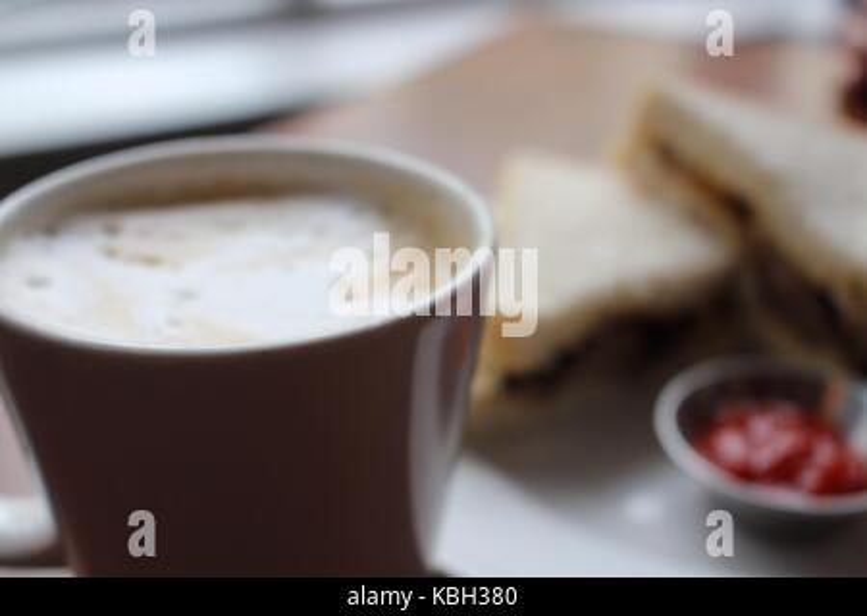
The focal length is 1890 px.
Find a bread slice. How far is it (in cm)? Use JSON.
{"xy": [592, 258], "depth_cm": 72.8}
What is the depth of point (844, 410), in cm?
66.4
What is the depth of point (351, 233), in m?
0.54
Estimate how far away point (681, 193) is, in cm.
78.3
